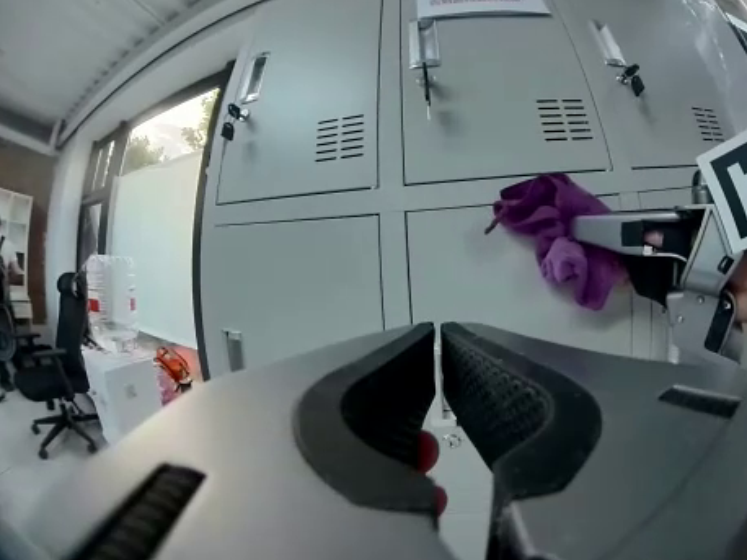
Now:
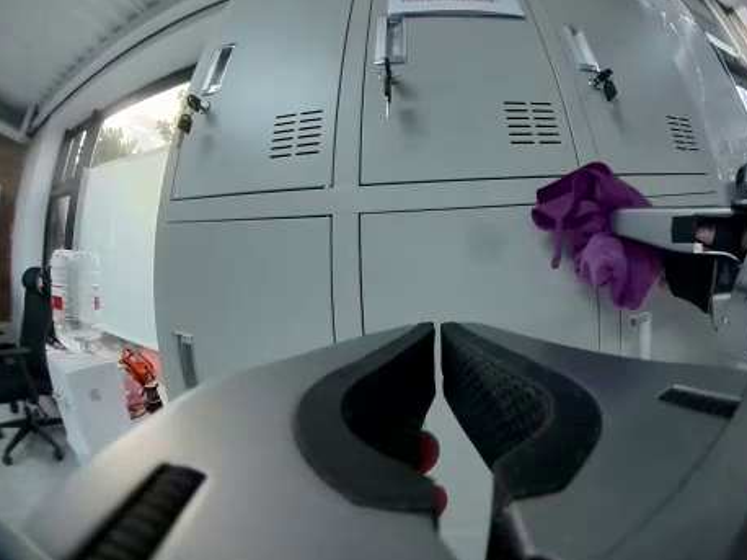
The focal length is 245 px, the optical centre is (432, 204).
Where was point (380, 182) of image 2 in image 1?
[424, 181]
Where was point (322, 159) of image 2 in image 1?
[366, 161]
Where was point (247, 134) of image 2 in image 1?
[290, 140]
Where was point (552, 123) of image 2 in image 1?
[583, 119]
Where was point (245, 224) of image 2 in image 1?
[294, 225]
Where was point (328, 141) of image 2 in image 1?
[371, 144]
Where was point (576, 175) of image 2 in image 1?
moved
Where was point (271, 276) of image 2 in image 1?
[322, 273]
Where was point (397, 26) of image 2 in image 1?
[428, 30]
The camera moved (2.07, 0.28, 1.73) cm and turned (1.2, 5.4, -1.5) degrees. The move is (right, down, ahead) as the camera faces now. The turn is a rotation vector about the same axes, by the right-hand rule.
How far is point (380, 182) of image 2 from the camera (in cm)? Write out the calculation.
Match in image 1: (424, 181)
Lens distortion: small
Without the rotation = (424, 181) rotated by (-1.2, -5.4, 1.5) degrees = (401, 186)
Shift in x = 401 - 380 = 21 px
Pixels from centre = 401 - 432 = -31 px
Depth = (focal length * move right - pixels from centre * move ahead) / shift = (245 * 2.07 - (-31) * 1.73) / 21 = (507.15 - (-53.63)) / 21 = 560.78 / 21 = 26.7 cm
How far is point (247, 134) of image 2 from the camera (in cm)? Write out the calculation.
Match in image 1: (290, 140)
Lens distortion: too large to triangulate
Estimated depth ~ 26.9 cm
